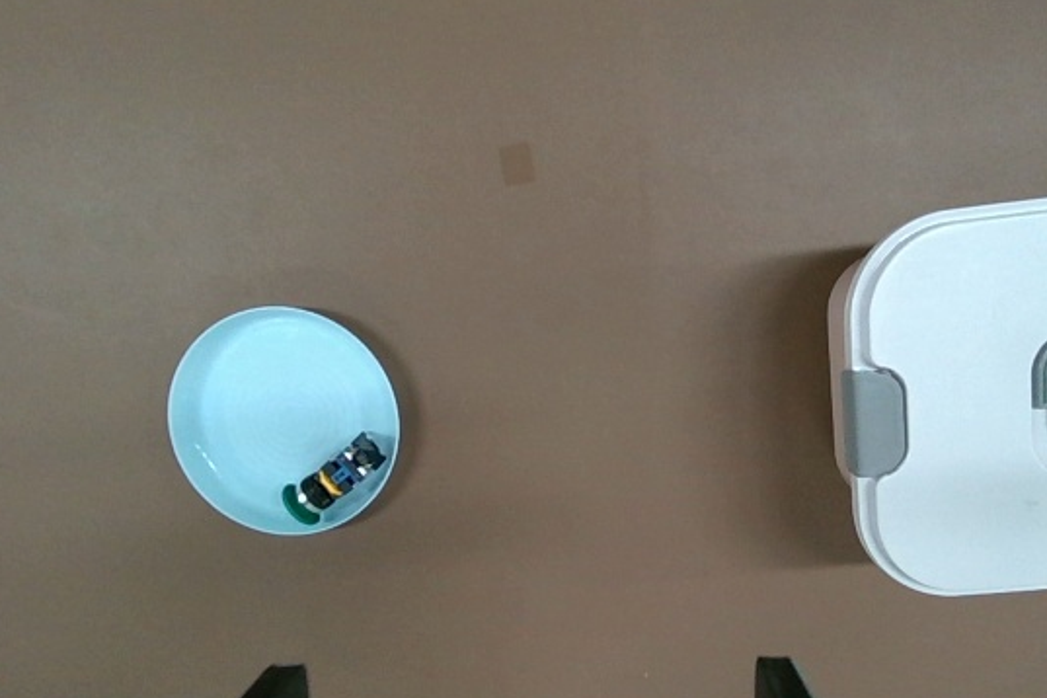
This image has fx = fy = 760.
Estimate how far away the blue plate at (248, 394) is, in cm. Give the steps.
Real size ≈ 18.5 cm
Edge pixels: (168, 421), (398, 421)
Size in the image = 398 - 168 = 230 px
Depth = focal length * real size / size in the image = 760 * 18.5 / 230 = 61.1 cm
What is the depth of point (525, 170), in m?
0.576
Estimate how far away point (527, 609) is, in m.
0.635
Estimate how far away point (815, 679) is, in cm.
64.0
